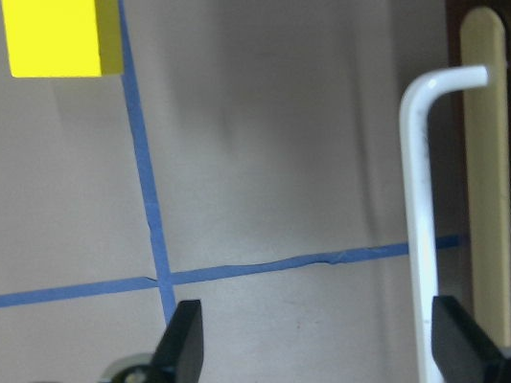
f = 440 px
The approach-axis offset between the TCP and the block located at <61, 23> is 3.9 inches.
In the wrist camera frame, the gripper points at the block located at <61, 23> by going up.
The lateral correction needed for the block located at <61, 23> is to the left.
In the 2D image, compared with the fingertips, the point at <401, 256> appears higher.
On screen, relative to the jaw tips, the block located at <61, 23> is higher.
